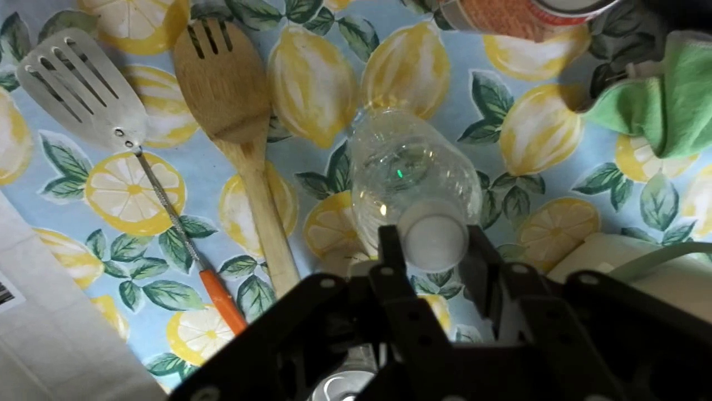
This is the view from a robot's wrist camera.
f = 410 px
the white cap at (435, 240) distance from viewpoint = 15.7 centimetres
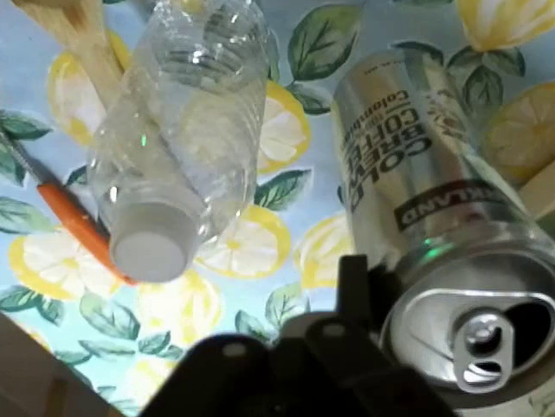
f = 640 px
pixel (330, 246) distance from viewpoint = 47.5 centimetres
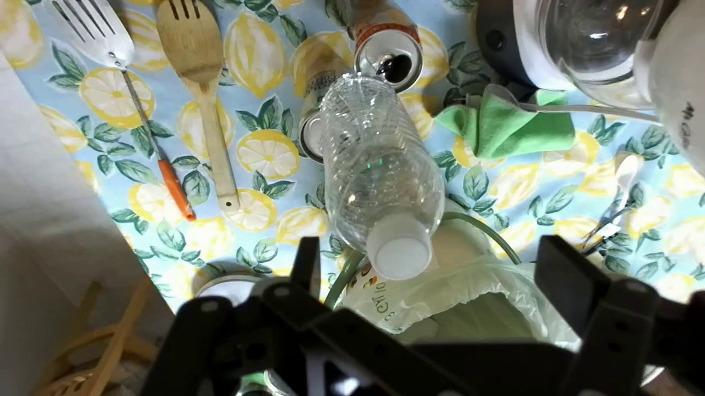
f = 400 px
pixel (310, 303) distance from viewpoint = 10.9 centimetres
